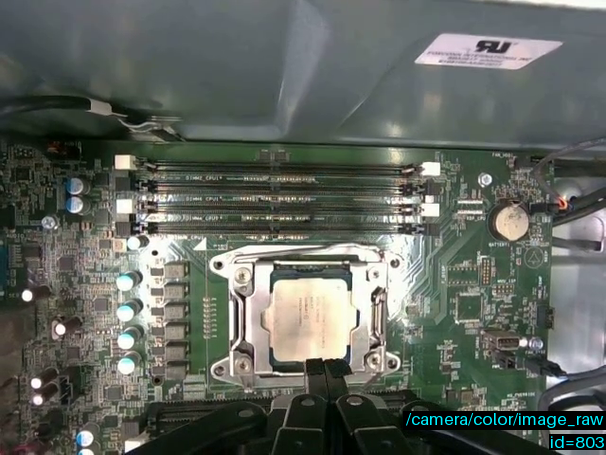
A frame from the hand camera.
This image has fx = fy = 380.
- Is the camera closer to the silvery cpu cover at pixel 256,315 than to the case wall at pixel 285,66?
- No.
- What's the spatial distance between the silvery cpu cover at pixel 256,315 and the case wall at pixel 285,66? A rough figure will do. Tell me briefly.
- Roughly 124 mm.
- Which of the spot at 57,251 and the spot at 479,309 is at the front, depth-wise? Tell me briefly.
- The spot at 57,251, I think.
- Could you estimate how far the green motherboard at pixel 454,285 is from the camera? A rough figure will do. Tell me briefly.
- Around 211 mm.
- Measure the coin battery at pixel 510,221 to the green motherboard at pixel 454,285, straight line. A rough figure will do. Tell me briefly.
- Somewhere around 47 mm.
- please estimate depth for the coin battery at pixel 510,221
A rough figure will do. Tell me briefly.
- Depth: 206 mm.
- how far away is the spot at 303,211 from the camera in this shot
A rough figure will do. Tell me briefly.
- The spot at 303,211 sits about 197 mm away.
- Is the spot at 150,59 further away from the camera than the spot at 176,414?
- No.
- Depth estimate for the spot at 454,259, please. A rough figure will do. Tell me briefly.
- About 210 mm from the camera.
